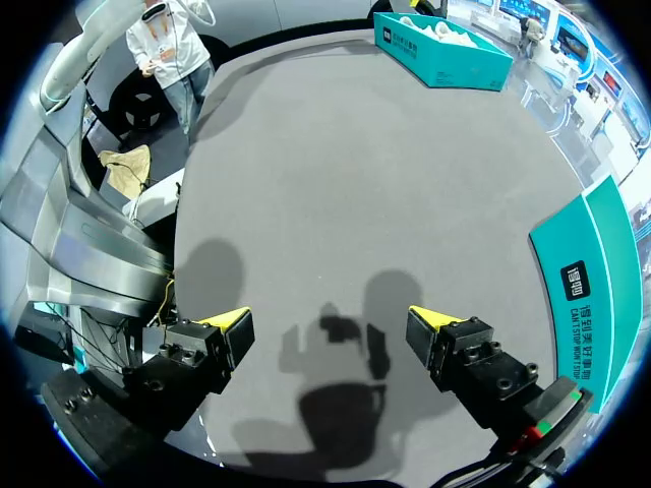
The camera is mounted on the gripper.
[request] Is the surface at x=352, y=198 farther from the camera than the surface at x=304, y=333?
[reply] yes
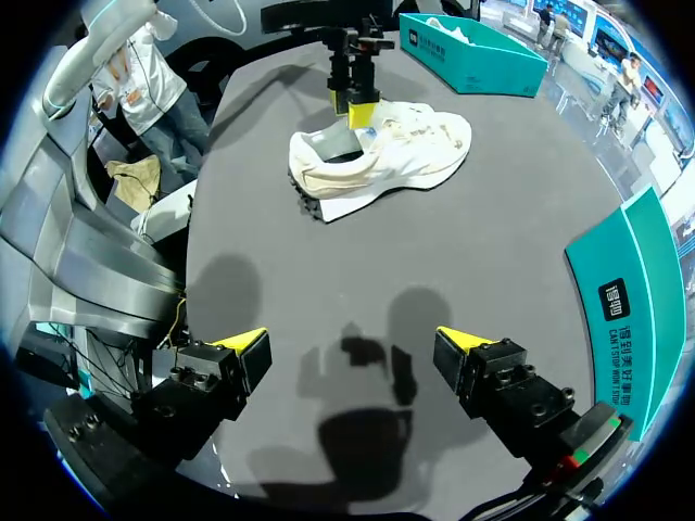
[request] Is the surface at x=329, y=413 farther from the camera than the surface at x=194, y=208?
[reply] no
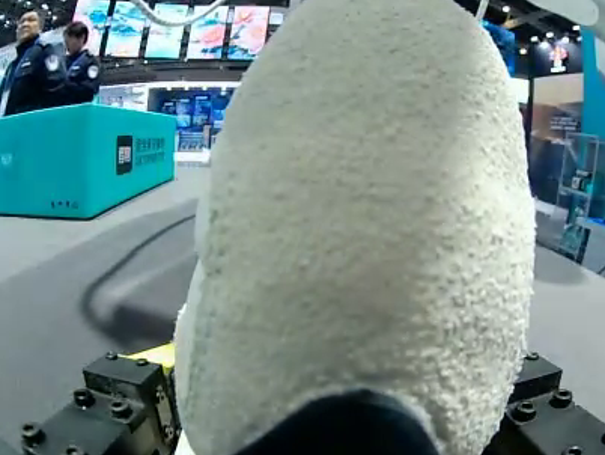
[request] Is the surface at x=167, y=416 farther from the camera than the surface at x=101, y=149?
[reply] no
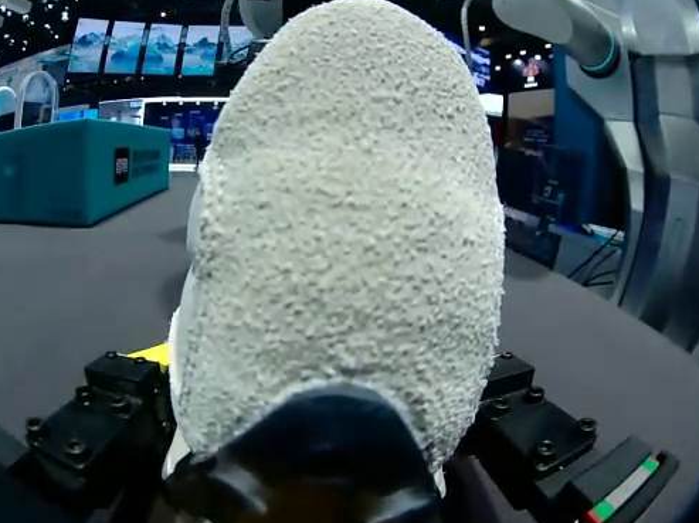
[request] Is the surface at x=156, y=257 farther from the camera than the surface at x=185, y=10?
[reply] no
